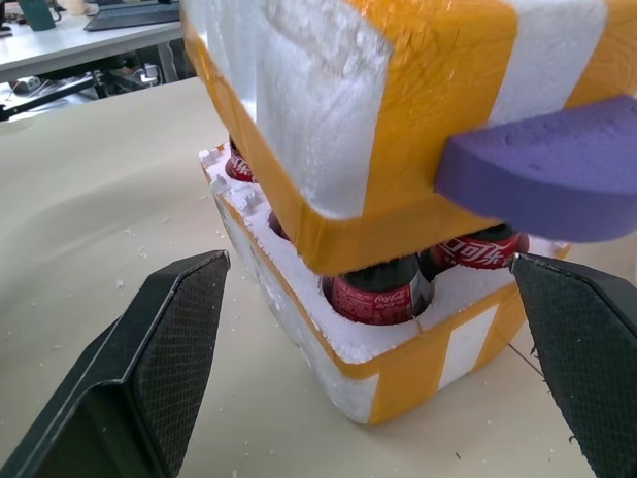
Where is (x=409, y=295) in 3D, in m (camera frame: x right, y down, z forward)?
(0.049, 0.030, 0.217)

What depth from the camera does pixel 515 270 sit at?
3.95 inches

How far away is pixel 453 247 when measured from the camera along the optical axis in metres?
0.24

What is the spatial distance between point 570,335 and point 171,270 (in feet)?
0.26

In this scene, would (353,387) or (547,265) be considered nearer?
(547,265)

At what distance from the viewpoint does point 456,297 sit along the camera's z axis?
8.76 inches

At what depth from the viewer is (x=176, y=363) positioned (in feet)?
0.23

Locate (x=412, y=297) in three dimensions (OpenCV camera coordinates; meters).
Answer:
(0.051, 0.031, 0.220)

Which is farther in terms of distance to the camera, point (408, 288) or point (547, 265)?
point (408, 288)

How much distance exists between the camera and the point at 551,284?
0.284 ft

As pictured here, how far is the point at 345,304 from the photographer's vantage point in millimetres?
223

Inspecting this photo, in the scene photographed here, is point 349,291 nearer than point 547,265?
No

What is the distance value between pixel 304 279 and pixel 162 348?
0.585 ft

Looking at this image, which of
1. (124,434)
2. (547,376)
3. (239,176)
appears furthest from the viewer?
(239,176)

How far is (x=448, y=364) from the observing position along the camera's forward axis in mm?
249

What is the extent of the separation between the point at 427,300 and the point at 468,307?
24mm

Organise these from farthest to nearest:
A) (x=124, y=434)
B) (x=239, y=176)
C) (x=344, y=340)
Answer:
1. (x=239, y=176)
2. (x=344, y=340)
3. (x=124, y=434)

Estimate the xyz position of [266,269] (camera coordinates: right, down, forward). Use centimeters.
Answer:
(-3.6, 2.1, 28.2)

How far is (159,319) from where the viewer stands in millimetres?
67

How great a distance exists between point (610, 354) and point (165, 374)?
7.4 centimetres

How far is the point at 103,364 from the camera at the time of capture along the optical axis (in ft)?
0.20

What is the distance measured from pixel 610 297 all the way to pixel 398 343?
0.456 ft

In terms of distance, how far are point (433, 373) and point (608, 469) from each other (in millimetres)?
186
